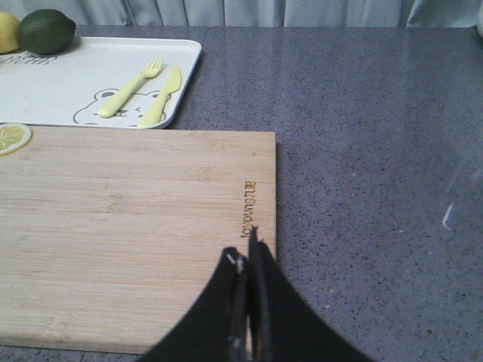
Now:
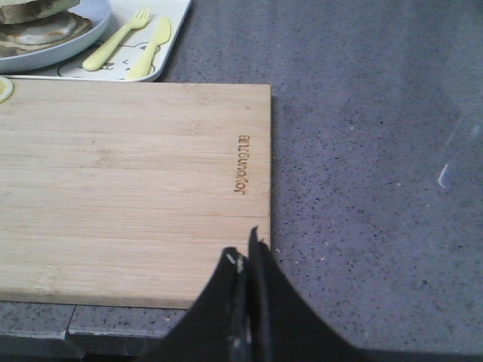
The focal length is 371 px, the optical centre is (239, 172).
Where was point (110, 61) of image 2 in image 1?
[123, 108]
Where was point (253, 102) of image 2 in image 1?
[259, 149]
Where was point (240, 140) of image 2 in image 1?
[246, 186]
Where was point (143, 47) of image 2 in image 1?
[155, 96]
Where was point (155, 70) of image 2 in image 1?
[166, 117]
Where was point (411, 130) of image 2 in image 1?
[412, 177]
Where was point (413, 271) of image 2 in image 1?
[417, 320]
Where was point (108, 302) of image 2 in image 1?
[116, 349]
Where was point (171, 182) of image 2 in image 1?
[180, 228]
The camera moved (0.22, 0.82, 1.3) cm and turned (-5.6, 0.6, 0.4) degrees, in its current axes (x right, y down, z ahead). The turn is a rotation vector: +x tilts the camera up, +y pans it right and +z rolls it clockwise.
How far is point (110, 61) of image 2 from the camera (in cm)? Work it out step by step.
Match in image 1: (123, 108)
Lens distortion: small
With the camera's turn undone = (123, 108) rotated by (5.6, -0.6, -0.4) degrees = (116, 70)
Parallax in y = 70 - 61 = 9 px, too small to triangulate
Depth by eye ≈ 45.6 cm
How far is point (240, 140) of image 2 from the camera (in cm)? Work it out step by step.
Match in image 1: (246, 186)
Lens distortion: small
With the camera's turn undone = (246, 186) rotated by (5.6, -0.6, -0.4) degrees = (242, 150)
Parallax in y = 150 - 140 = 10 px
Pixels from centre = 150 - 172 = -22 px
Depth = (focal length × move down - pixels from centre × move ahead) / parallax = (371 × 0.82 - (-22) × 1.3) / 10 = (304.22 - (-28.6)) / 10 = 332.82 / 10 = 33.3 cm
